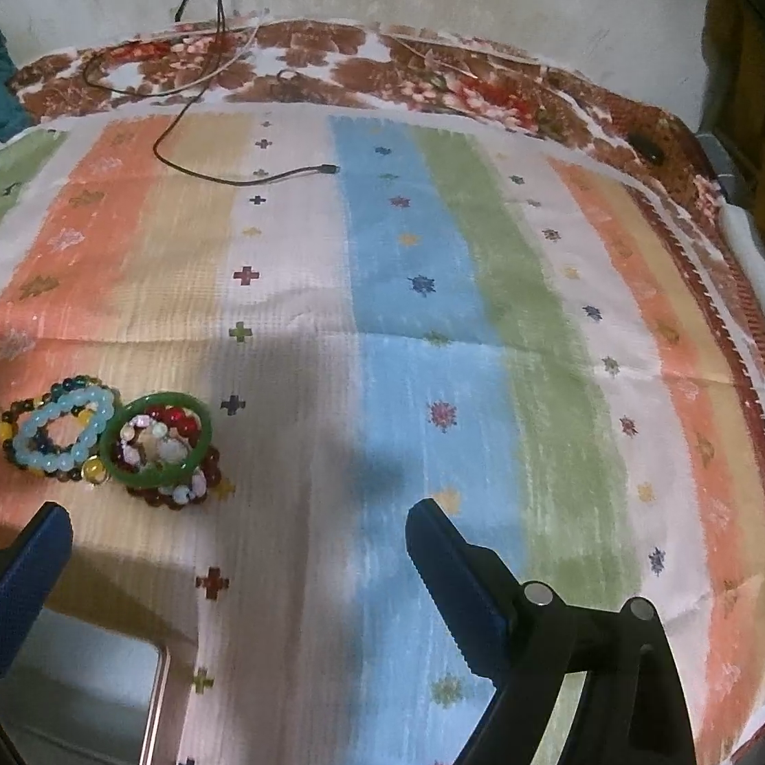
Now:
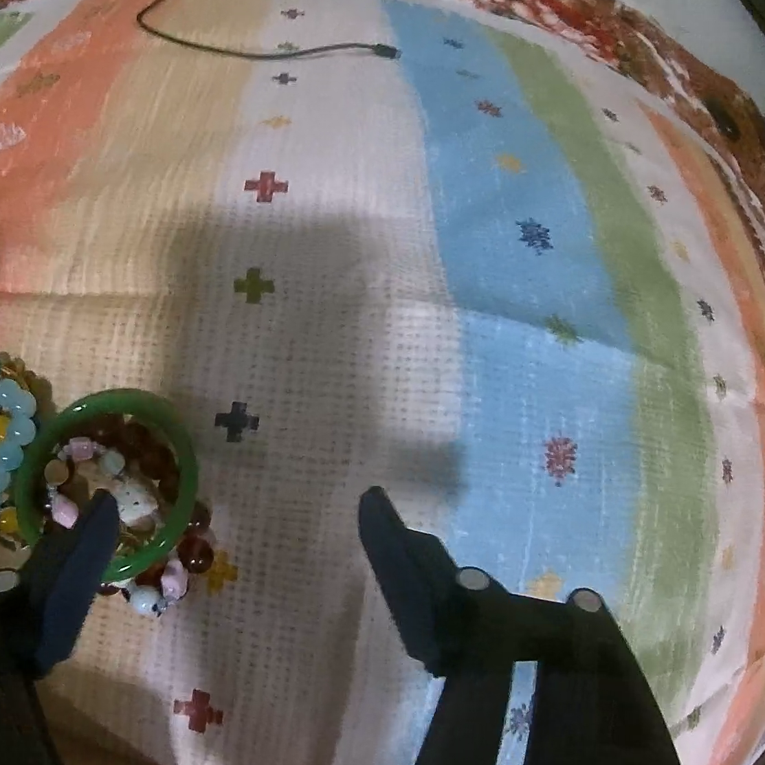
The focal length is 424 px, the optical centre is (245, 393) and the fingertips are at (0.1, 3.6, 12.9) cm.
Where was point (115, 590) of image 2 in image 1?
[161, 501]
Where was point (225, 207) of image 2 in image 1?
[222, 289]
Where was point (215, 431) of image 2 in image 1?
[220, 411]
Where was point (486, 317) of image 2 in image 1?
[378, 336]
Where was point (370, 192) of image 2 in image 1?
[309, 273]
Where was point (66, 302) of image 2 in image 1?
[127, 345]
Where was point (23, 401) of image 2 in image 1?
[103, 399]
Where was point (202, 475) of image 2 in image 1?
[214, 433]
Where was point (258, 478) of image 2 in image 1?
[245, 434]
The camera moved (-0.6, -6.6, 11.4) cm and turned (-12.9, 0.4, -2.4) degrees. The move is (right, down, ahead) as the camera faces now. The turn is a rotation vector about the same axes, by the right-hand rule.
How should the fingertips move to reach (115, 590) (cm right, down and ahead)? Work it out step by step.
Match in image 1: (161, 501)
Lens distortion: too large to triangulate
Depth by eye: about 13.8 cm
Right of the camera: about -4.7 cm
Down from the camera: about 7.2 cm
From the fingertips = (right, down, depth) - fingertips = (-4.7, 7.2, 13.8) - (0.1, 3.6, 12.9) = (-4.8, 3.6, 0.9) cm
Between the fingers? no
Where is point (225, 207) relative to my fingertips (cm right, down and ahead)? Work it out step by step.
Match in image 1: (222, 289)
Lens distortion: too large to triangulate
Depth by eye: about 18.3 cm
Right of the camera: about -0.9 cm
Down from the camera: about -8.6 cm
From the fingertips = (right, down, depth) - fingertips = (-0.9, -8.6, 18.3) - (0.1, 3.6, 12.9) = (-1.0, -12.2, 5.4) cm
Between the fingers? no
